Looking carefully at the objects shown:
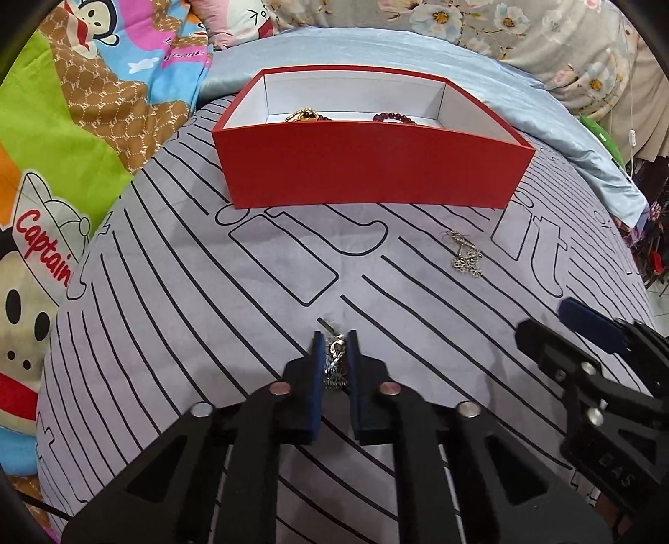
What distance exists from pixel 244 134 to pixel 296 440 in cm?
14.8

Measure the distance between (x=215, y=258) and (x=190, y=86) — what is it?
35.6 centimetres

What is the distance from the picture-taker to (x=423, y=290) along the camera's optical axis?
146 millimetres

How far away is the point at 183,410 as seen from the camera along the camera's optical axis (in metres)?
0.103

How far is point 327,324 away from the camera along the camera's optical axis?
0.437 feet

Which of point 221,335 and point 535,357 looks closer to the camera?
point 535,357

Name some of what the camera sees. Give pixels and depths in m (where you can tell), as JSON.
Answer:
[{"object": "small silver earring", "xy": [335, 354], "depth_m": 0.123}, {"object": "light blue quilt", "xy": [376, 50]}, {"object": "red box", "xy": [368, 176], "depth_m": 0.160}, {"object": "colourful cartoon monkey blanket", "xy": [62, 146]}]

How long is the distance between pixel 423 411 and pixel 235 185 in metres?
0.164

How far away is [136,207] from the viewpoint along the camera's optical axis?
0.583ft

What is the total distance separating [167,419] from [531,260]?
0.878ft

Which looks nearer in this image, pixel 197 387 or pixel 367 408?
pixel 367 408

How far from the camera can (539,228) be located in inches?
7.06

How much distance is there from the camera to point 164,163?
213 mm

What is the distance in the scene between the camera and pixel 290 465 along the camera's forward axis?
0.307 feet

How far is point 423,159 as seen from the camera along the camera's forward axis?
0.485ft

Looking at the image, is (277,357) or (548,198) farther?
(548,198)

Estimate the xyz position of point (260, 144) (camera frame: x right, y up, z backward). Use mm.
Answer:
(-43, 74, -133)

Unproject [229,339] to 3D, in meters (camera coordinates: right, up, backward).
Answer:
(-0.056, -0.036, -0.126)
